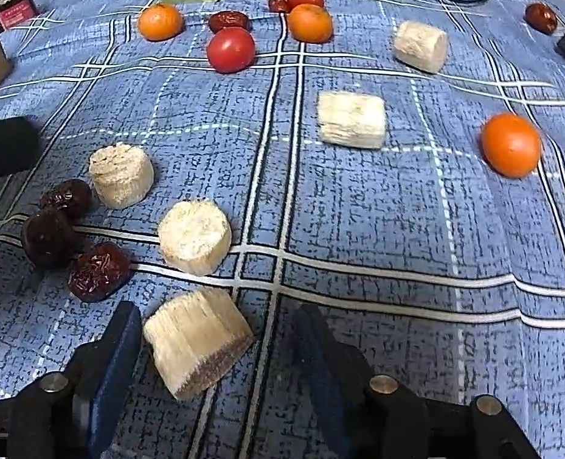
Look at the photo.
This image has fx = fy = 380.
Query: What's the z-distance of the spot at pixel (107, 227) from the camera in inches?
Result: 6.2
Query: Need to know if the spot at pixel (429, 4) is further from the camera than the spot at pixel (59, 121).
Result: yep
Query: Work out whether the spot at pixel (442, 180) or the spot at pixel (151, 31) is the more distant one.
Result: spot at pixel (151, 31)
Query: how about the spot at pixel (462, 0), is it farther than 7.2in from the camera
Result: yep
